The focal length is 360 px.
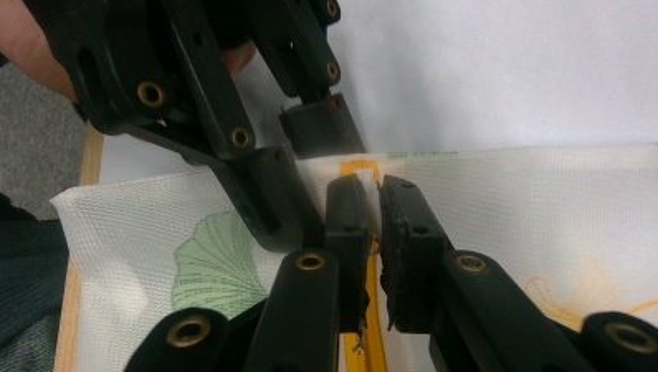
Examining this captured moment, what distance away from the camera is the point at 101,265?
0.438 feet

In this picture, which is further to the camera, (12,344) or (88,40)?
(12,344)

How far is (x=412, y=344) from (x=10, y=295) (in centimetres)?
22.1

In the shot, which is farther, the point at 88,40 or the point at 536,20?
the point at 536,20

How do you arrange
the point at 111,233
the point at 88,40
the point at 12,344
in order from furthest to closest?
the point at 12,344, the point at 111,233, the point at 88,40

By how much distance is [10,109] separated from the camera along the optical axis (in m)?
0.927

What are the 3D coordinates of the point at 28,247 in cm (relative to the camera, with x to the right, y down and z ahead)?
(-20.4, 4.2, 24.3)

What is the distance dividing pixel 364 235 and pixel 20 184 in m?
1.071

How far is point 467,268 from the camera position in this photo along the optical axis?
0.219 feet

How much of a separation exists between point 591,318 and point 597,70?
0.173 m

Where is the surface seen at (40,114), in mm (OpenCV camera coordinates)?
(-740, -182, 923)

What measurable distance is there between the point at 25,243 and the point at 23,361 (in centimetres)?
9.2

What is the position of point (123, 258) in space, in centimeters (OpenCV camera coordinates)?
(-7.7, 2.7, 13.4)

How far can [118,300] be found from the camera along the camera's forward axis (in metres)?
0.131

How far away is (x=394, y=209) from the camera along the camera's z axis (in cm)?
8.5

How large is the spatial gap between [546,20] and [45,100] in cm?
114.8

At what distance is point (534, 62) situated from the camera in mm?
179

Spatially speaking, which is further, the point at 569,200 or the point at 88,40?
the point at 569,200

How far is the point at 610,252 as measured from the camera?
142 mm

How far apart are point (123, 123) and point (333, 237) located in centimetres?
6.3

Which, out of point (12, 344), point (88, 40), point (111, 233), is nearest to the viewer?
point (88, 40)

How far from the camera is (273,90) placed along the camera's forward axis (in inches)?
6.65

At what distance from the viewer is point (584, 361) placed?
1.80 inches
